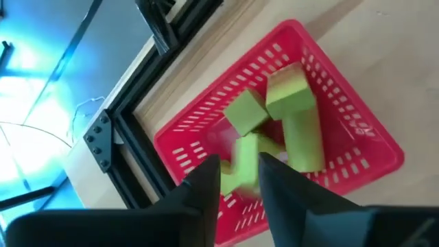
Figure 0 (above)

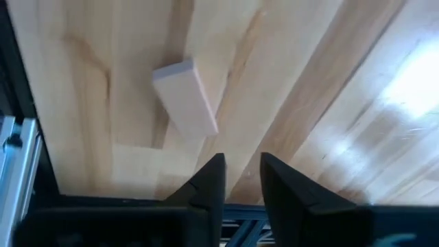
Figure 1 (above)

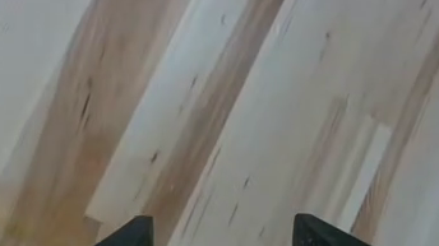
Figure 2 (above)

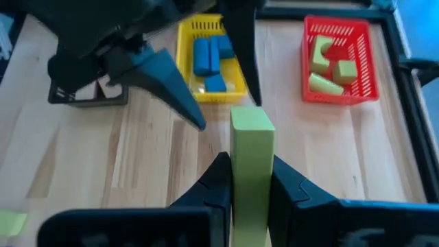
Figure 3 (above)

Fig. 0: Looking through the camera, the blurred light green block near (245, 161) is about 18 centimetres away.
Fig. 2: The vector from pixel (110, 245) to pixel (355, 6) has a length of 21 centimetres.
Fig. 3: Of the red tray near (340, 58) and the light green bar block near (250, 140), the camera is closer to the light green bar block.
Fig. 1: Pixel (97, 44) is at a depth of 15 centimetres.
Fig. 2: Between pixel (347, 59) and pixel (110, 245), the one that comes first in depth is pixel (110, 245).
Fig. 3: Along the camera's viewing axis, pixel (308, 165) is 37 centimetres out.
